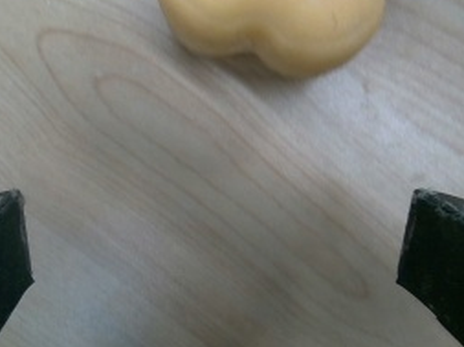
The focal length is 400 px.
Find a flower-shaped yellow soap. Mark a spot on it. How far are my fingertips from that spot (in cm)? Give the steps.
Where the fingertips would meet: at (223, 215), depth ≈ 11.2 cm
Flower-shaped yellow soap: at (299, 17), depth ≈ 8.9 cm
Forward = object depth − fingertip depth = 8.9 − 11.2 = -2.3 cm
Right of the fingertips ≈ 1.5 cm
Down from the fingertips ≈ -4.6 cm
Straight-line distance = √(forward² + right² + down²) = √((-2.3)² + 1.5² + (-4.6)²) = 5.4 cm
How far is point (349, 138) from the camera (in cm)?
11.4
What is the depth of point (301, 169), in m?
0.116
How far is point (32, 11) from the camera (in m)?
0.116
